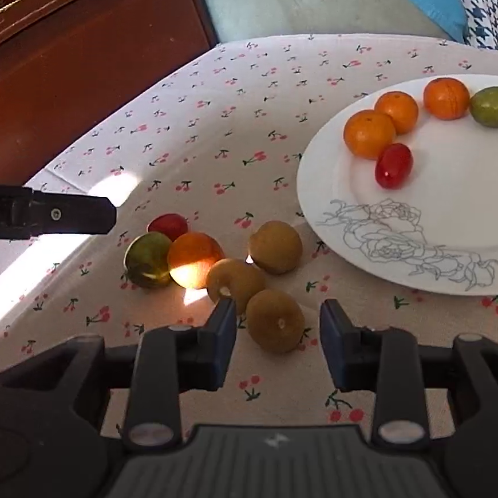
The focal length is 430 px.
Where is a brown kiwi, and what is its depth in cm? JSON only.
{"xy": [276, 323], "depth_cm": 18.0}
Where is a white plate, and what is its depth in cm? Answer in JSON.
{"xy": [489, 214], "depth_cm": 20.4}
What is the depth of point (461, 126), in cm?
26.6
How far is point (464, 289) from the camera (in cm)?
16.5
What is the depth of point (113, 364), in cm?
8.3
